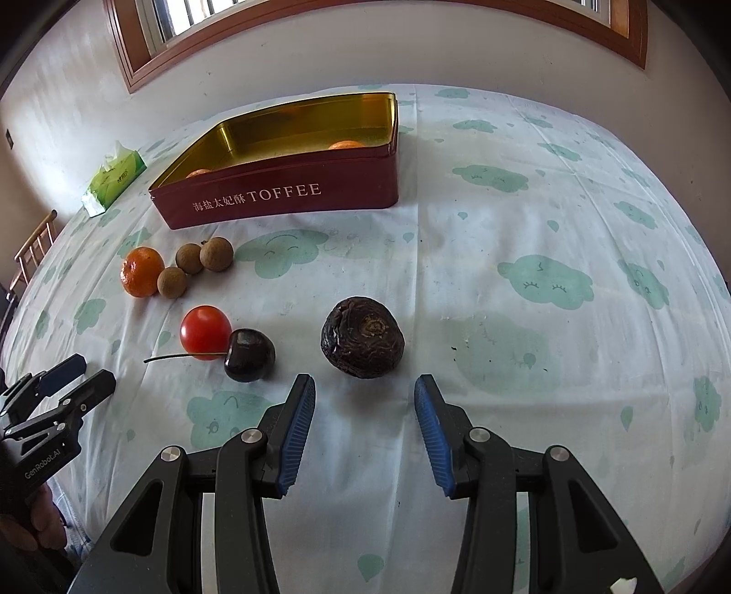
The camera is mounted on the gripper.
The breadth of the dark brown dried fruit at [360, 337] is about 3.7 cm.
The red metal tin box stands 4.9 cm high.
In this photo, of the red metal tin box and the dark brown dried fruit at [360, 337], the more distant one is the red metal tin box.
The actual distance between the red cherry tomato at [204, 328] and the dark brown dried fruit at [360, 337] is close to 8.3 cm.
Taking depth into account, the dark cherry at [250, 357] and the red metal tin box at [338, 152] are 13.9 cm apart.
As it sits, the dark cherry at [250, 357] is 2.0 cm tall.
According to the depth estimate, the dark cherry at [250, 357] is 12.4 cm from the camera.
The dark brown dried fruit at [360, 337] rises 2.7 cm from the work surface.
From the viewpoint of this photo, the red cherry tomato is 13.0 cm away.
